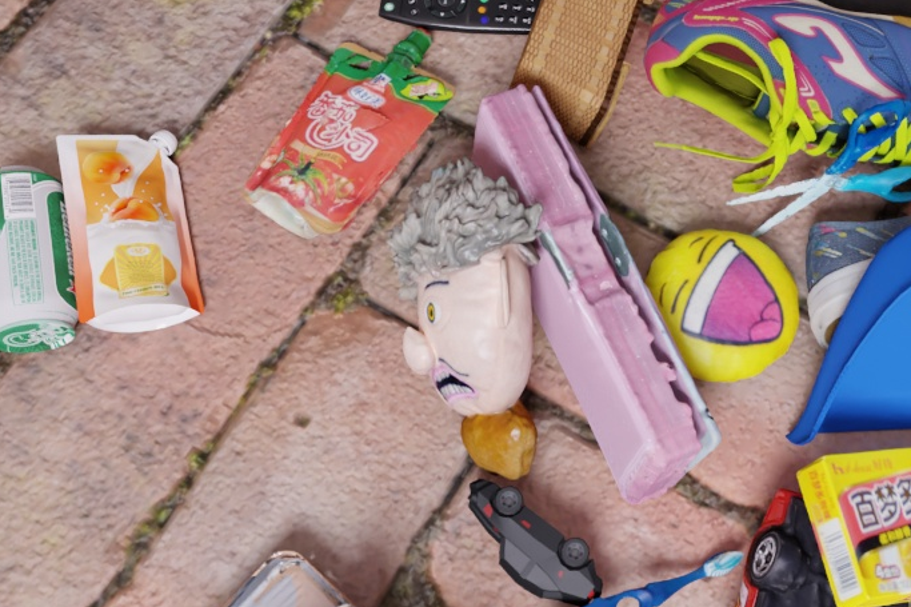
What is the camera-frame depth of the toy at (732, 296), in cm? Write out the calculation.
Opposite edges: (647, 286), (797, 286)
True size parallel to the image plane ≈ 8.7 cm
Size in the image = 797 − 647 = 150 px
Focal length ≈ 1220 px
Depth = focal length × true size ÷ size in the image = 1220 × 8.7 ÷ 150 = 70.8 cm
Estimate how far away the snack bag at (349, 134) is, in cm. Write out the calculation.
Opposite edges: (424, 31), (277, 224)
True size parallel to the image plane ≈ 14.8 cm
Size in the image = √((424 − 277)² + (224 − 31)²) = 243 px
Depth = focal length × true size ÷ size in the image = 1220 × 14.8 ÷ 243 = 74.3 cm
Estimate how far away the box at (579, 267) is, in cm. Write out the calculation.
Opposite edges: (489, 95), (677, 482)
True size parallel to the image plane ≈ 24.1 cm
Size in the image = √((677 − 489)² + (482 − 95)²) = 430 px
Depth = focal length × true size ÷ size in the image = 1220 × 24.1 ÷ 430 = 68.4 cm
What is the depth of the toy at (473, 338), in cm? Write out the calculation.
Opposite edges: (479, 168), (473, 461)
True size parallel to the image plane ≈ 15.9 cm
Size in the image = √((479 − 473)² + (461 − 168)²) = 293 px
Depth = focal length × true size ÷ size in the image = 1220 × 15.9 ÷ 293 = 66.2 cm
